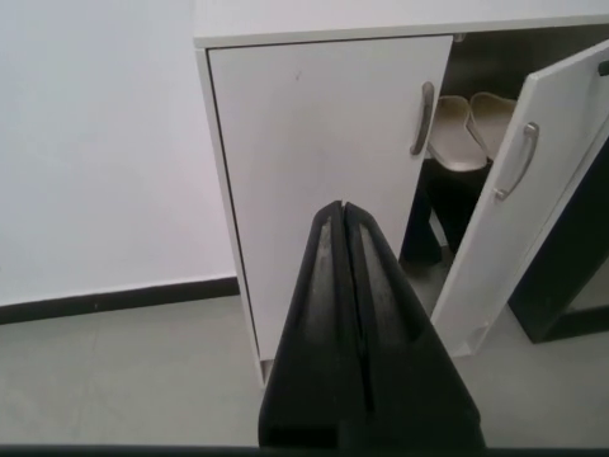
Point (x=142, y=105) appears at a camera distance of 26.8in.
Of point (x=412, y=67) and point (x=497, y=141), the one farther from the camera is point (x=497, y=141).
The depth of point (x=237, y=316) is 39.6in.
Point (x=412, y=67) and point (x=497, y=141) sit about 8.9in from each other.
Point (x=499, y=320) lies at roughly 39.7in from the camera.
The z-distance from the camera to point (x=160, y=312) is 40.0in.
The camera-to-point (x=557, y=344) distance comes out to 38.2in.
